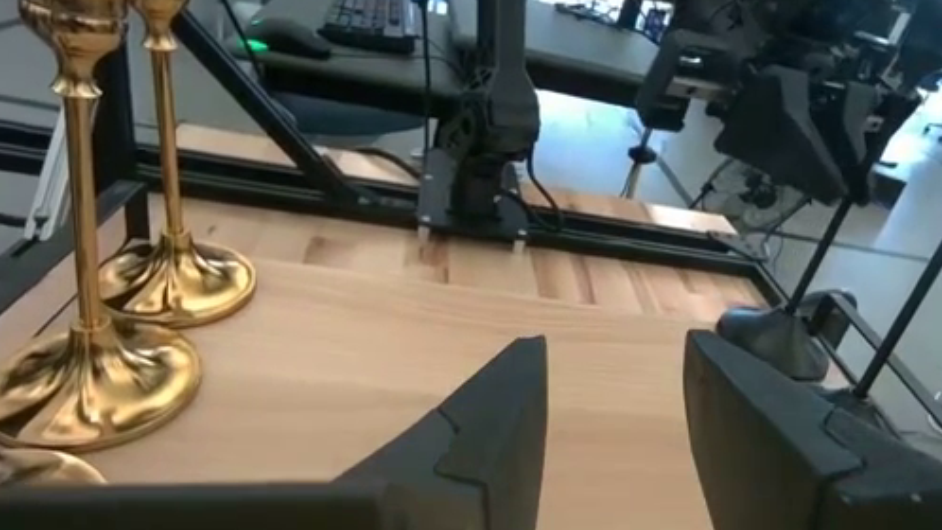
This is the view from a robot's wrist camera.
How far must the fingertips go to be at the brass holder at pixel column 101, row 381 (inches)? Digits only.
8.1
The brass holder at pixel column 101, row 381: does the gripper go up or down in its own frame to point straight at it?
down
